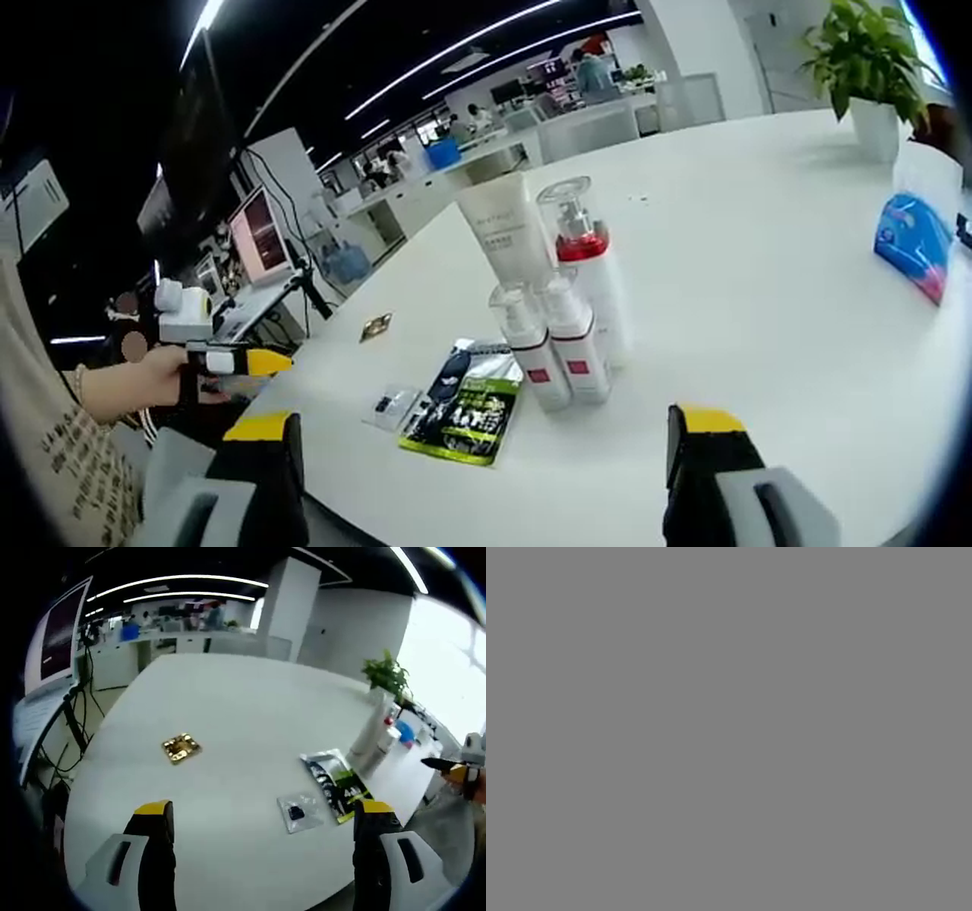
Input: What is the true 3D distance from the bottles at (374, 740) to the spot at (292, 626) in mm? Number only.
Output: 2734
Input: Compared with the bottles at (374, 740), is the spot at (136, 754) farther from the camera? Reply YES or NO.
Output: NO.
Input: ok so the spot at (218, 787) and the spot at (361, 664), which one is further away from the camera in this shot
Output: spot at (361, 664)
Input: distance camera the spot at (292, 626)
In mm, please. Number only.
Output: 2267
